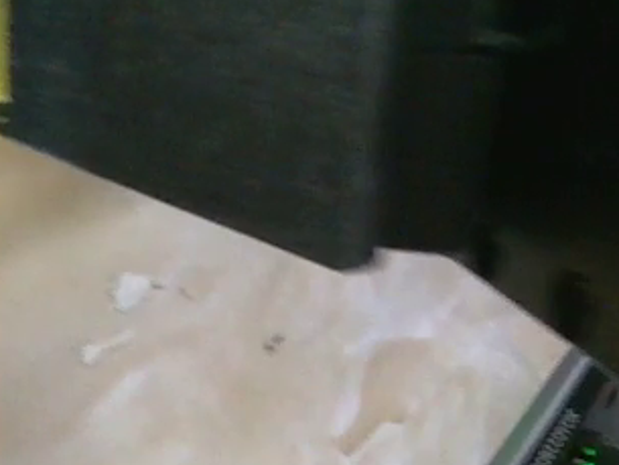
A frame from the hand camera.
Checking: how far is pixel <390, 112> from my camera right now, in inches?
About 2.9 inches
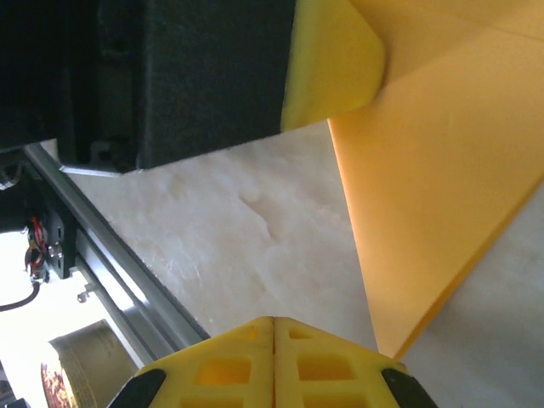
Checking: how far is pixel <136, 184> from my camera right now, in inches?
About 8.1 inches
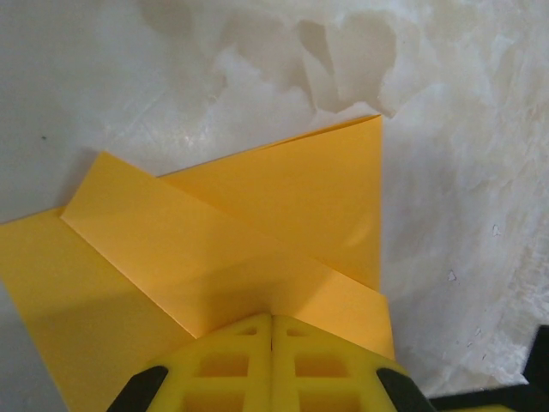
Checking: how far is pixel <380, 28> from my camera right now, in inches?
About 3.7 inches
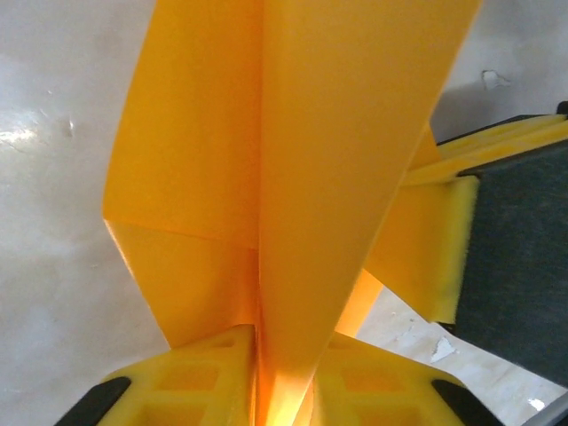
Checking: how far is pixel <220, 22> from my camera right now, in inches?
About 3.0 inches
